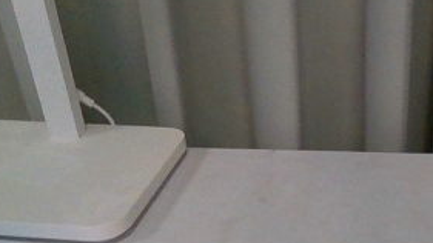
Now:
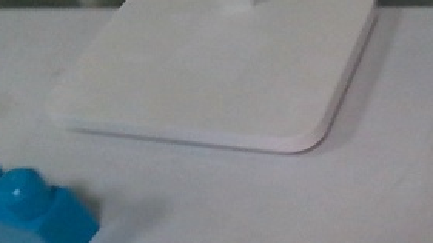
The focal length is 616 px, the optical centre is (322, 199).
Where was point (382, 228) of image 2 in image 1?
out of view
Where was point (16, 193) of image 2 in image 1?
out of view
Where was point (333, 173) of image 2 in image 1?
out of view
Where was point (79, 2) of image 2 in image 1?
out of view
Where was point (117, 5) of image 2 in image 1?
out of view
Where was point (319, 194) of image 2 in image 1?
out of view
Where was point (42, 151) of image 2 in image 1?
out of view
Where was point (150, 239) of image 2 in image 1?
out of view
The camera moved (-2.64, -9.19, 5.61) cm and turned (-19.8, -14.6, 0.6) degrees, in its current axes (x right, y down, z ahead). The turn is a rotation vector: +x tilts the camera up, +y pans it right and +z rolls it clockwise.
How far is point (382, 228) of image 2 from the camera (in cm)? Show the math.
In image 1: out of view, so can't triangulate
Estimated depth: about 33.8 cm
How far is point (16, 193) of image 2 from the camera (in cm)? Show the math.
In image 1: out of view, so can't triangulate
Estimated depth: about 32.8 cm
